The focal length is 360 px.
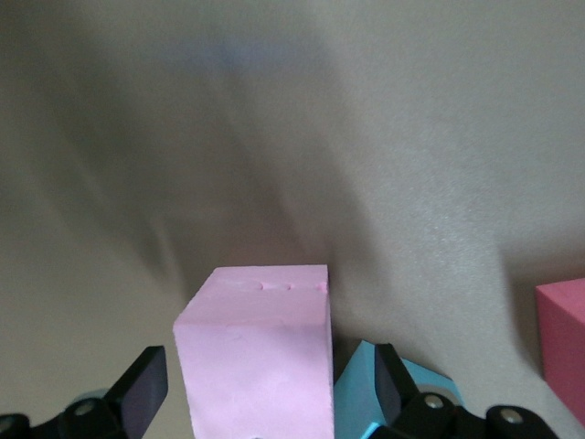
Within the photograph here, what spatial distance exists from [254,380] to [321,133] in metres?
0.114

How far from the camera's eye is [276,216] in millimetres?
184

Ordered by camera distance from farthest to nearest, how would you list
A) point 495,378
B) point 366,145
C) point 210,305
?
point 495,378
point 366,145
point 210,305

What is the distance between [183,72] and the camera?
171 mm

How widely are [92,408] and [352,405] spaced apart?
0.112 metres

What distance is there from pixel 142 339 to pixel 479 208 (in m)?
0.203

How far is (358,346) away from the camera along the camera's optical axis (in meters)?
0.198

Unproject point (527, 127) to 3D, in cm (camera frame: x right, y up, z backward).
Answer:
(10.8, 4.3, -16.2)

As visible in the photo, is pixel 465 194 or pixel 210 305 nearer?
pixel 210 305

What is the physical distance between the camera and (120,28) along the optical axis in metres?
0.168

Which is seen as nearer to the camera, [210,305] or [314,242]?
[210,305]

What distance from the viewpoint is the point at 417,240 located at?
180 millimetres

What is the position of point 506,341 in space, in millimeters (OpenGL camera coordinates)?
(115, -65, -190)

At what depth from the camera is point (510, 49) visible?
0.506ft

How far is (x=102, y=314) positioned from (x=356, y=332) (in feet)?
0.494

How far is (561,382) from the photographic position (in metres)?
0.175

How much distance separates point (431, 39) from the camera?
0.156m

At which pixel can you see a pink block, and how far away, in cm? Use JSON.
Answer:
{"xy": [258, 351], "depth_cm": 13.4}
